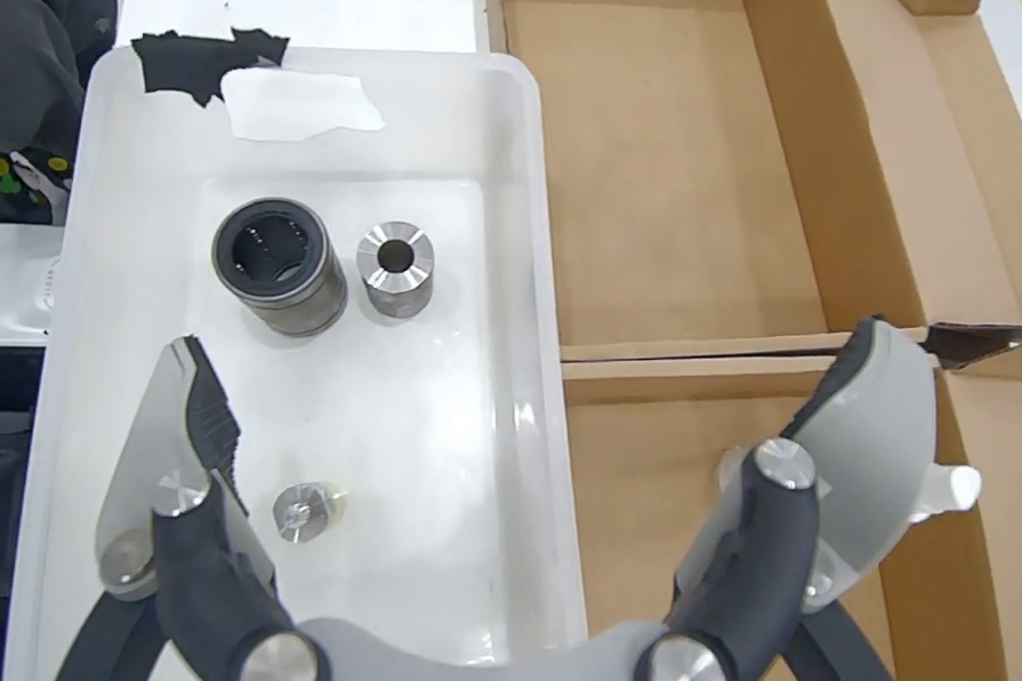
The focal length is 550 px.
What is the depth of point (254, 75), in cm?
25.3
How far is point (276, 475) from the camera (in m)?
0.285
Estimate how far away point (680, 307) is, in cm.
33.7
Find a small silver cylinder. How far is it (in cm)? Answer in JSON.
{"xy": [275, 259], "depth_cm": 29.6}
